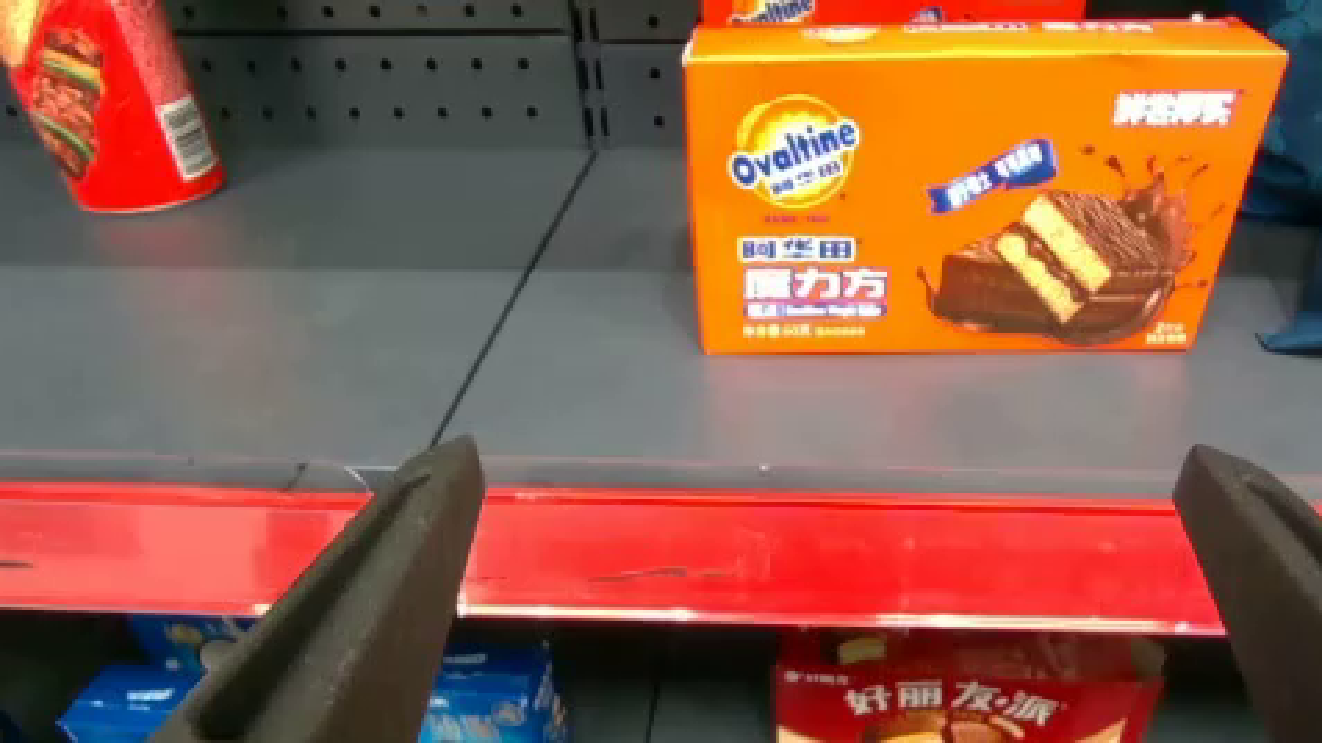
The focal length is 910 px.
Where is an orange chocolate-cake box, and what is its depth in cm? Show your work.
Pixel: (979, 189)
Opposite edges: (692, 189), (1244, 184)
Size in the image = sqrt((1244 - 692)^2 + (189 - 184)^2) = 552 px
True size ≈ 17.0 cm
Depth = focal length * true size / size in the image = 910 * 17.0 / 552 = 28.0 cm
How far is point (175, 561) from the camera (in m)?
0.282
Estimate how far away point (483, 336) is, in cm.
33.1
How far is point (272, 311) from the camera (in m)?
0.347
